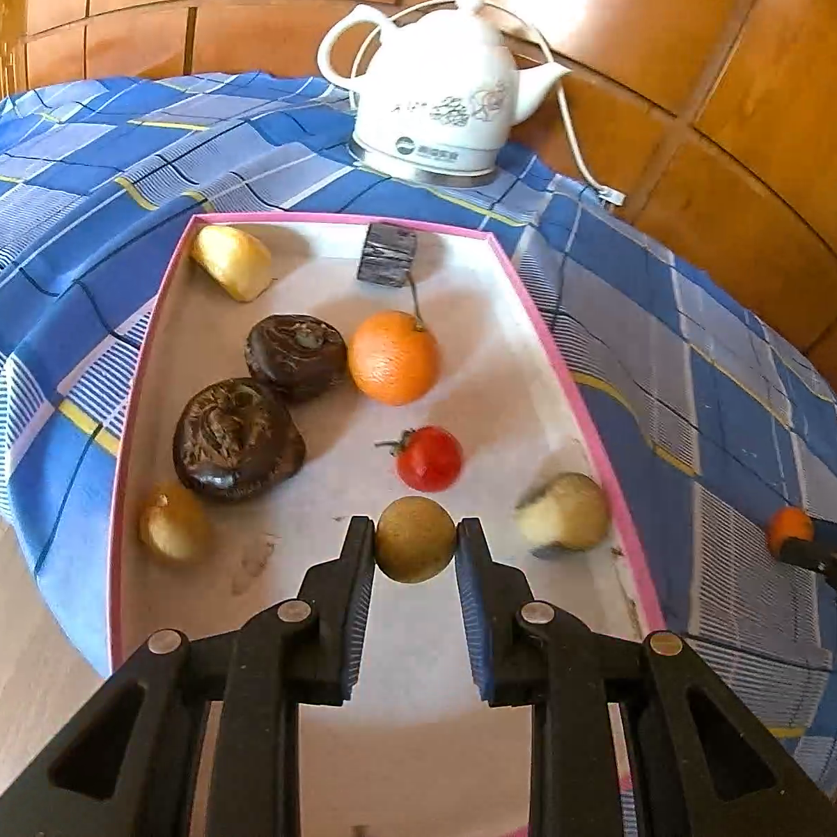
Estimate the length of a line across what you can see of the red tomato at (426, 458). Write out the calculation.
Actual size ≈ 2.6 cm
Edges: (398, 450), (462, 468)
Apparent size = √((462 - 398)² + (468 - 450)²) = 66 px
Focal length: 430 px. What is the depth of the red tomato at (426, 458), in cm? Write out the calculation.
Depth = focal length × actual size / apparent size = 430 × 2.6 / 66 = 16.9 cm
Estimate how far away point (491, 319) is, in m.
0.251
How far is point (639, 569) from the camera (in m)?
0.148
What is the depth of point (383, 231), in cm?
21.9
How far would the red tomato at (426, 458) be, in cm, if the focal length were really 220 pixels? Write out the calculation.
Depth = focal length × actual size / apparent size = 220 × 2.6 / 66 = 8.7 cm
